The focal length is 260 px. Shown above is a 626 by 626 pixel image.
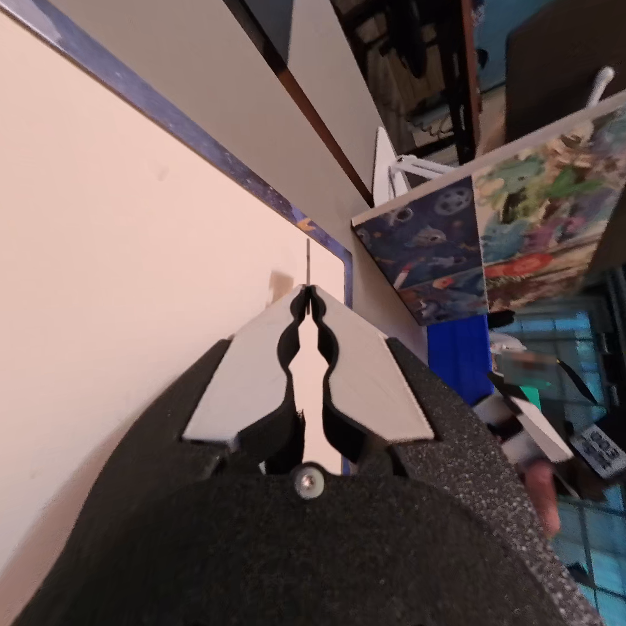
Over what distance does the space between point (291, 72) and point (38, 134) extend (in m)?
0.194

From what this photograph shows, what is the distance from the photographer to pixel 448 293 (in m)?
0.388

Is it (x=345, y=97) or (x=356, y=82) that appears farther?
(x=356, y=82)

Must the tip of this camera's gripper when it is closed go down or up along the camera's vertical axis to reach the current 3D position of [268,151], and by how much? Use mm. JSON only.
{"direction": "up", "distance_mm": 92}

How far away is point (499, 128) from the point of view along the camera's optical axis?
222 millimetres

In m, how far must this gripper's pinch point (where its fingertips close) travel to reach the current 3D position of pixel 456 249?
0.228

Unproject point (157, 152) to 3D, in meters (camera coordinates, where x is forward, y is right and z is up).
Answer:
(0.112, -0.067, 0.069)

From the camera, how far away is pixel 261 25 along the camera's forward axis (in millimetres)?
179

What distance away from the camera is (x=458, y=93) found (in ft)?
5.324

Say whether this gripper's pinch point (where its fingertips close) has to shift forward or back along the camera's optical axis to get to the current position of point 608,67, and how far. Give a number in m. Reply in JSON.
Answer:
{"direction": "forward", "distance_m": 0.041}

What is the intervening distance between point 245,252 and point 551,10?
24.4cm

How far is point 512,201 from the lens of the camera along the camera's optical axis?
0.794ft

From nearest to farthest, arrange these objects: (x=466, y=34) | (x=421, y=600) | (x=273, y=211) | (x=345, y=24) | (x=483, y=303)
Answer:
(x=421, y=600)
(x=273, y=211)
(x=483, y=303)
(x=466, y=34)
(x=345, y=24)

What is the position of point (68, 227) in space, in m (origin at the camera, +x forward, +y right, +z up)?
(0.086, -0.080, 0.028)

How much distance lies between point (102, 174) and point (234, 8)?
158 mm

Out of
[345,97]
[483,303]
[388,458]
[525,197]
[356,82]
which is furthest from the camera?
[483,303]

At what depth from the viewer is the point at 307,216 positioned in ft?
0.679

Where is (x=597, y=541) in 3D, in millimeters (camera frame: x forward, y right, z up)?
(4127, 4465, -3589)

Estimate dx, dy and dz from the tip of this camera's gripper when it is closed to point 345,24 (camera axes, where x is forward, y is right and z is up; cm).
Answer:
(122.5, 17.0, 150.0)

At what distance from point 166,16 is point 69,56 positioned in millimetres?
60

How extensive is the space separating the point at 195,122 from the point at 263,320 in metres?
0.107

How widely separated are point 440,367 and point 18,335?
55.6 cm

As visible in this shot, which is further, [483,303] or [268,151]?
[483,303]

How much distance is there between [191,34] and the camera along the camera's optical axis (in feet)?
0.432

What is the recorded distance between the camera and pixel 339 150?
271 mm

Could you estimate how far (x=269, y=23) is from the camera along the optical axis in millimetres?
187

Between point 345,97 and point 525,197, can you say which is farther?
point 345,97
